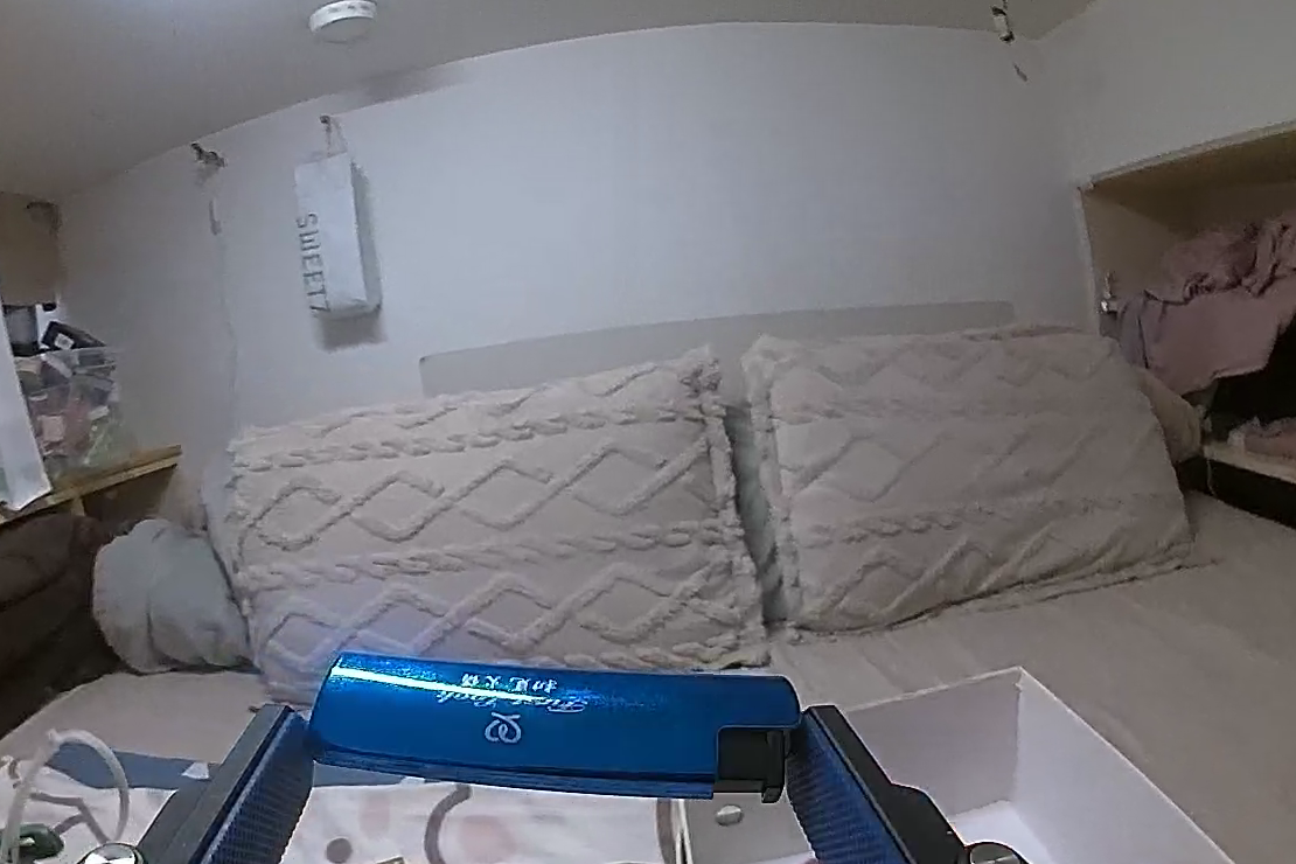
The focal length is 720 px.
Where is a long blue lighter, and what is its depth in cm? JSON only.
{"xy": [547, 727], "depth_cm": 11.0}
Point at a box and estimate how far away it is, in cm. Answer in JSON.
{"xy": [1084, 772], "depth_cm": 33.6}
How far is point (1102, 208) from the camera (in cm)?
107.3
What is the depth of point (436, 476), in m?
0.885
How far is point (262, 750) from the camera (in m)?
0.097
